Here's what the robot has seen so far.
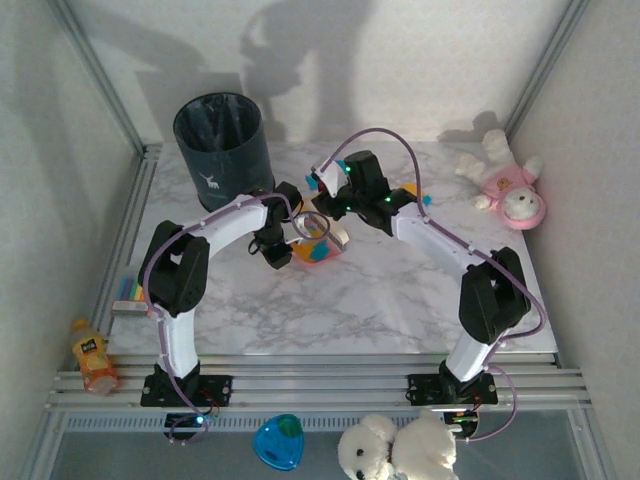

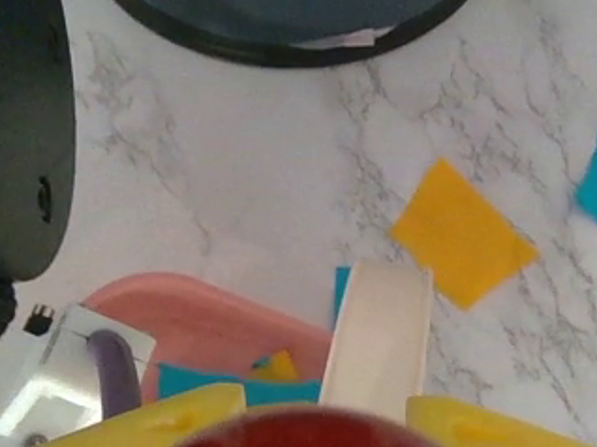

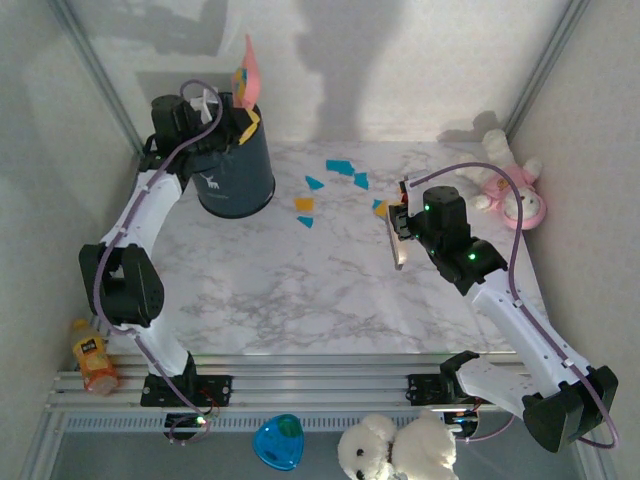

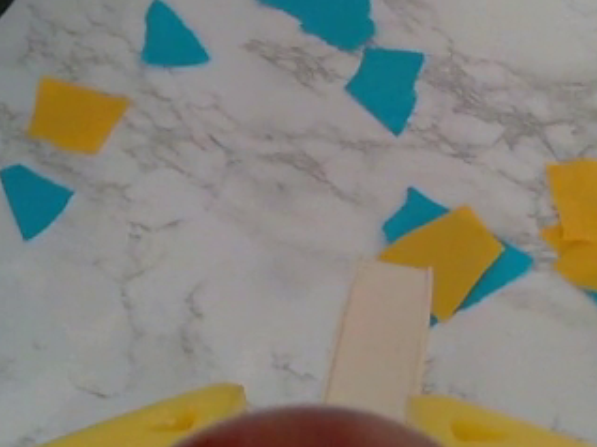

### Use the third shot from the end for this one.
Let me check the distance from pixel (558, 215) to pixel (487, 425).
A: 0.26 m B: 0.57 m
A

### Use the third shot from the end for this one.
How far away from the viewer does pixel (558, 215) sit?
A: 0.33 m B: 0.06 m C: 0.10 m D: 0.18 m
A

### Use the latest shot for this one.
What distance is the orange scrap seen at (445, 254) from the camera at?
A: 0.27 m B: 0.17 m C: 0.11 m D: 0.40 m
D

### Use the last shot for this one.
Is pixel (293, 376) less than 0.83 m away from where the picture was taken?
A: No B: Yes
B

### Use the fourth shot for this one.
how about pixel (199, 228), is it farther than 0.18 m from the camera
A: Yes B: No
A

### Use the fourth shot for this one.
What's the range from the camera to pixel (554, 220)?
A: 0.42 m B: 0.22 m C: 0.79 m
A

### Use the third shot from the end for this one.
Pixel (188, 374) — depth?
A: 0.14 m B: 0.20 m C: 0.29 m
C

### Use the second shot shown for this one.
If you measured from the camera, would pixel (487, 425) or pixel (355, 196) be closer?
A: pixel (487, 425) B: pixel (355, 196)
A

